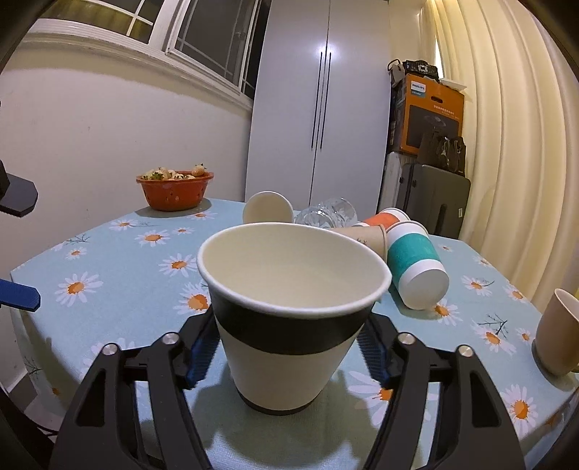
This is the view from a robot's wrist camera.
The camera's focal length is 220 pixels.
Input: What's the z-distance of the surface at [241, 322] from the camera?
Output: ~62 mm
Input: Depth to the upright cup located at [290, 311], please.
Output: ~55 mm
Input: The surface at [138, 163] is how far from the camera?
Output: ~644 mm
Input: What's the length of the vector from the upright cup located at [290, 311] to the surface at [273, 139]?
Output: ~1662 mm
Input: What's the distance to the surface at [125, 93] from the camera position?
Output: ~460 mm
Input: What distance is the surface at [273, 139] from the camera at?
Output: ~1526 mm
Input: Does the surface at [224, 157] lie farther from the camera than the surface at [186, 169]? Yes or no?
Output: yes
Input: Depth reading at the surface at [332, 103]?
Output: ~1353 mm
